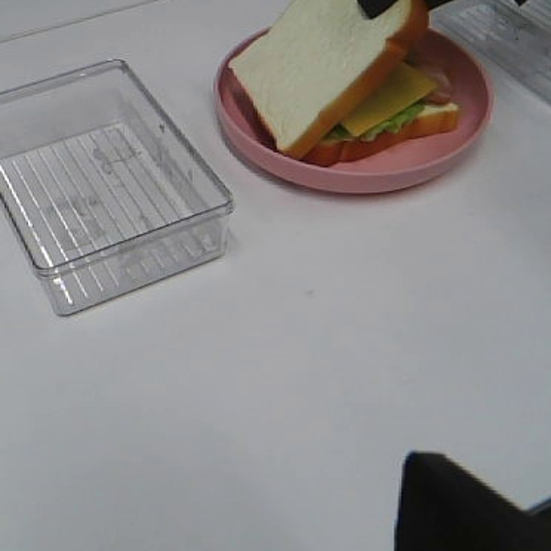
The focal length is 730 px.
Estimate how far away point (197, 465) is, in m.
0.395
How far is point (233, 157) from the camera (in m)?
0.563
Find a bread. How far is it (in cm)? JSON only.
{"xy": [442, 117], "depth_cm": 55.2}
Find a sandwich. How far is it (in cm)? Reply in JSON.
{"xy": [335, 82], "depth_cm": 51.5}
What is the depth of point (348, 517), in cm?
37.3
